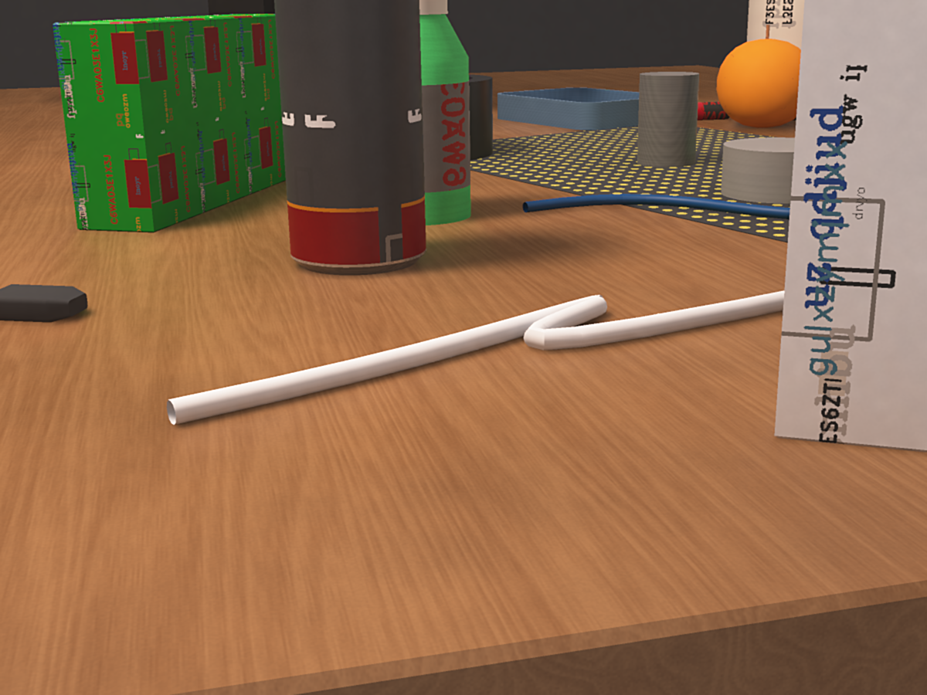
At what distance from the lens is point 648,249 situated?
0.460 m

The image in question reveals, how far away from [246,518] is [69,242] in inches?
11.94

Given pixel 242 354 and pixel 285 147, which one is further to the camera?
pixel 285 147

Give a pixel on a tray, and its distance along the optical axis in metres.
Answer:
(571, 110), 0.861 metres

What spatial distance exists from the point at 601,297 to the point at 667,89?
12.94 inches

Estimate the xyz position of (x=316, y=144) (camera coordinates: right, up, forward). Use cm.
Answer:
(-5.3, 7.3, 40.9)

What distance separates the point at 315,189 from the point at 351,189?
1.4cm

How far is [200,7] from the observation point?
2730mm

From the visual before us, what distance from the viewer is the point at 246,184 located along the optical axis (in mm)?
597

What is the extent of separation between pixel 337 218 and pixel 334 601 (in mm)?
238

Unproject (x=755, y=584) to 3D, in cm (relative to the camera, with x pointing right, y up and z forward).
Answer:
(5.1, -4.2, 19.9)

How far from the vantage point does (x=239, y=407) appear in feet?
0.936

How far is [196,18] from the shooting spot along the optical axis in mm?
536

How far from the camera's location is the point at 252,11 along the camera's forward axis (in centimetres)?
96.3

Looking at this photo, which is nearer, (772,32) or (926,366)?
(926,366)

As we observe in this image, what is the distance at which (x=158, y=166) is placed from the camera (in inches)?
20.03

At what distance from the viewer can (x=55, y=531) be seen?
0.734ft

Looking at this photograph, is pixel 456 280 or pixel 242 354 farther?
pixel 456 280
